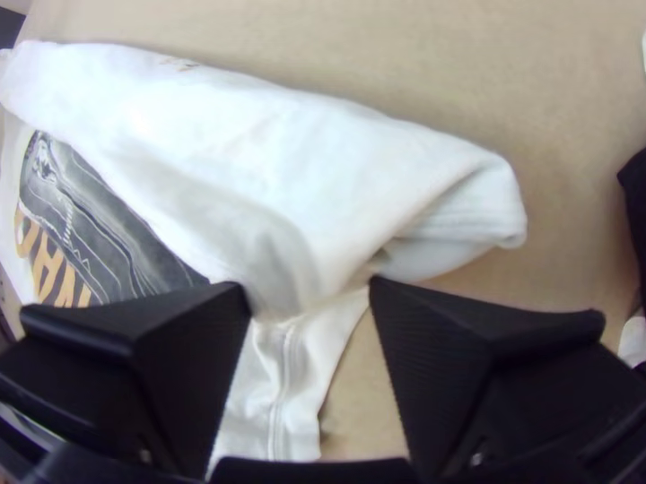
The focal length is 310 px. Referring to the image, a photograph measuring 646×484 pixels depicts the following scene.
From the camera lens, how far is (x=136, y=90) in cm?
12.7

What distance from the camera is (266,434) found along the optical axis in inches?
6.22

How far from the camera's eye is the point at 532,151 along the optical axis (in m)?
0.12

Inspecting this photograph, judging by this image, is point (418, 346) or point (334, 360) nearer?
point (418, 346)

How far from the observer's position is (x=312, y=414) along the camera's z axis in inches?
6.31

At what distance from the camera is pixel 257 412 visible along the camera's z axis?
0.539 feet

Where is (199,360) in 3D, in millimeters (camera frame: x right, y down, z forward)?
(-29, 29, 66)

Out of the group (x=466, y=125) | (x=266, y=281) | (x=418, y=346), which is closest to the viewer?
(x=418, y=346)

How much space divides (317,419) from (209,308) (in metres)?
0.13

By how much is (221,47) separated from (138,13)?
120 mm

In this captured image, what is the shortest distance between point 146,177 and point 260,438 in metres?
0.16

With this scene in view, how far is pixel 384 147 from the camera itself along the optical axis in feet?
0.30

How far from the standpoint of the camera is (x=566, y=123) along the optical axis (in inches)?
4.21

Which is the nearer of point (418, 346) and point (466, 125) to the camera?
point (418, 346)

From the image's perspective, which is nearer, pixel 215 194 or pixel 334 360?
pixel 215 194

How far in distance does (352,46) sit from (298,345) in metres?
0.16

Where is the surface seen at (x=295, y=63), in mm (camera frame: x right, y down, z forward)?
(-14, -93, 141)

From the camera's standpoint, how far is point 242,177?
109 millimetres

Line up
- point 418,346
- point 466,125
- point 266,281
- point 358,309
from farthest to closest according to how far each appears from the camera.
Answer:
point 358,309, point 466,125, point 266,281, point 418,346

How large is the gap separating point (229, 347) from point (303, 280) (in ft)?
0.11

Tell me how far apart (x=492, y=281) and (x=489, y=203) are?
0.210 ft

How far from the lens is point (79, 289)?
0.22 metres

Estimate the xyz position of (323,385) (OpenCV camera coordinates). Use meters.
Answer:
(0.001, 0.080, 0.158)
